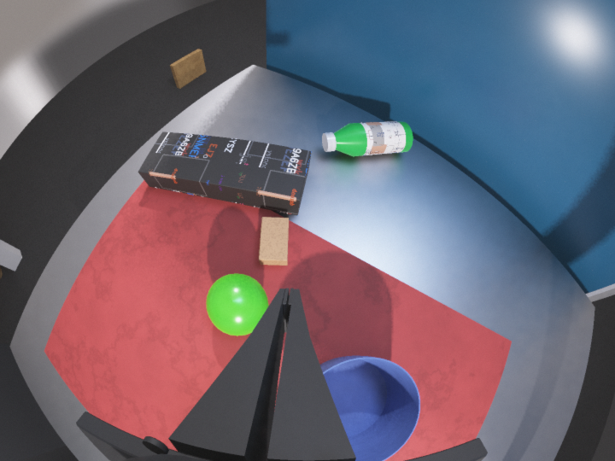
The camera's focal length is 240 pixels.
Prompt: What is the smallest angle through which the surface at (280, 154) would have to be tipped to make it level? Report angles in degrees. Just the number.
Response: 0

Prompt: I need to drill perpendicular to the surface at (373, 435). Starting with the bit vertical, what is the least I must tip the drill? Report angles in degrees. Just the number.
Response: 83

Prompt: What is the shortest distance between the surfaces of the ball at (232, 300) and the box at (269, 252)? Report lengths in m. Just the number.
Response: 0.026

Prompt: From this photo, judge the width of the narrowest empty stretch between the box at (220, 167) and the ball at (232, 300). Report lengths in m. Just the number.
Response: 0.102

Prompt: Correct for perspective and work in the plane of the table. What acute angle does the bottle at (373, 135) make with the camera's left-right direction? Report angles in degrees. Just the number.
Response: 14

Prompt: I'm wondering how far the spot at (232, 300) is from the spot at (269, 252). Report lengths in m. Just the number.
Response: 0.085

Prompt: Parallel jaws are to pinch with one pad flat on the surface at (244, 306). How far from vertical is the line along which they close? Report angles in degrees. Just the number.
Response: 25

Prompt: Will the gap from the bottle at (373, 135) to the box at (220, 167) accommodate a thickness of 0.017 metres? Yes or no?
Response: yes

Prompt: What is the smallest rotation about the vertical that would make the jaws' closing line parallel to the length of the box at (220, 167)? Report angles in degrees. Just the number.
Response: 11

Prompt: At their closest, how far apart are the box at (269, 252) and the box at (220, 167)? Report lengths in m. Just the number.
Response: 0.016

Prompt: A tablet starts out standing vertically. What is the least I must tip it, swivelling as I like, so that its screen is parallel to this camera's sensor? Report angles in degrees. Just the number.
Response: 67

